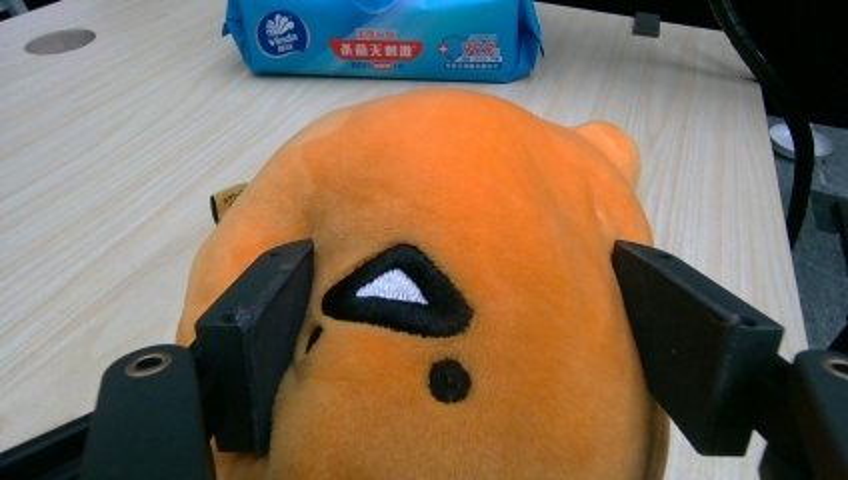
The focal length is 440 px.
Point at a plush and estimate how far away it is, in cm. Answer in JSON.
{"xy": [463, 377], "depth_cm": 6.8}
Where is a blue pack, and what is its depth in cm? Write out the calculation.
Location: (467, 41)
Edges: (235, 41), (541, 41)
Apparent span = 541 - 235 = 306 px
Actual span ~ 20.7 cm
Depth = focal length * actual span / apparent span = 440 * 20.7 / 306 = 29.8 cm
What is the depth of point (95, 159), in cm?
24.5
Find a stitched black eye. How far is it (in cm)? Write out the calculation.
Location: (399, 295)
Edges: (393, 328), (409, 245)
Apparent span = sqrt((409 - 393)**2 + (328 - 245)**2) = 85 px
Actual span ~ 1.4 cm
Depth = focal length * actual span / apparent span = 440 * 1.4 / 85 = 7.2 cm
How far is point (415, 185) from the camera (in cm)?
7.9
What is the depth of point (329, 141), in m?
0.090
